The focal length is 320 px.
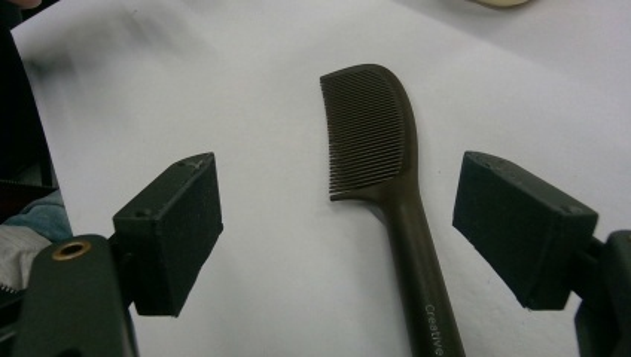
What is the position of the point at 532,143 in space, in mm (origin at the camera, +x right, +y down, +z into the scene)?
(113, -18, 167)

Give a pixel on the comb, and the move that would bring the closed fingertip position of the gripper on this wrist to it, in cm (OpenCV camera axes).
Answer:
[386,179], offset (2.8, -0.6, 5.3)

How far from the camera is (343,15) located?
0.881 ft

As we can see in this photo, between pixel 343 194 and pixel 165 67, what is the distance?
218 mm

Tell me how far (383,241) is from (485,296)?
0.159 feet

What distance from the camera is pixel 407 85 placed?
0.210 metres

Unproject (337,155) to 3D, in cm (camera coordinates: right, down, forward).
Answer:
(1.3, -1.3, 18.7)

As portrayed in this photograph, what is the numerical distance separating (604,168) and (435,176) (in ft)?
0.248

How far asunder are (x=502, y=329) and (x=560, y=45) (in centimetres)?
17.6

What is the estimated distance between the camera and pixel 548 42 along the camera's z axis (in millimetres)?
201

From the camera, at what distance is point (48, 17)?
415 millimetres

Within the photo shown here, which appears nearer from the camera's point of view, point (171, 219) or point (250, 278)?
point (171, 219)

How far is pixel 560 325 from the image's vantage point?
0.404ft

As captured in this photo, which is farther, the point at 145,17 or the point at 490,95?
the point at 145,17

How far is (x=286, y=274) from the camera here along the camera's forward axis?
0.526 ft

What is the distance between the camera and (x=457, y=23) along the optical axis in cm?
23.1

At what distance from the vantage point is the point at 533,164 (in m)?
0.161

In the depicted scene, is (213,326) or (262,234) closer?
(213,326)

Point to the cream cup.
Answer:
(506, 3)
